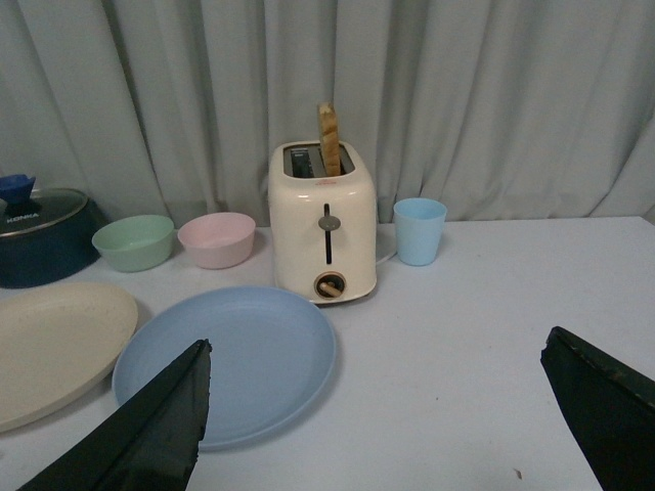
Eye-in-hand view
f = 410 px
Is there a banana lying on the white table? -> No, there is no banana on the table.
Report the depth value at the blue plate near (226, 358). Use inches. Roughly is fine. -> 18 inches
Camera-to-toaster near (322, 230) range (inches)? Roughly is fine. -> 18 inches
Could you figure out which of point (605, 395) and point (264, 205) is farther away? -> Point (264, 205)
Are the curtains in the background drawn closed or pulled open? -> The curtains are drawn closed.
Estimate the camera's range to point (318, 177). Use inches. Roughly is fine. -> 20 inches
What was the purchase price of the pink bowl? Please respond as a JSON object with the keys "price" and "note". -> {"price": null, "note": "The purchase price of the pink bowl cannot be determined from the photo."}
